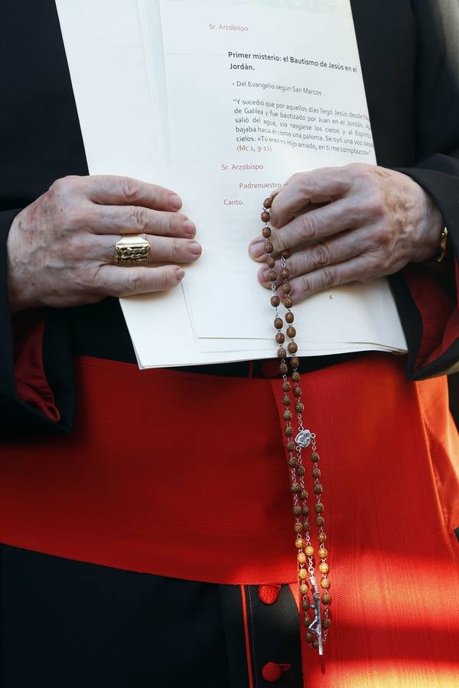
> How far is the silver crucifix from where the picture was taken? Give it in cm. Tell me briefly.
Close to 102.3cm.
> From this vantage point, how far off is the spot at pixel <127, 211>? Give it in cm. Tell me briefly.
99.3cm.
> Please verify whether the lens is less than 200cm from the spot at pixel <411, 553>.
yes
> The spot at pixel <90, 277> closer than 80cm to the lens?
no
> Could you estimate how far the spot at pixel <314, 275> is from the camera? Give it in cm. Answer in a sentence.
The depth is 103.8cm.
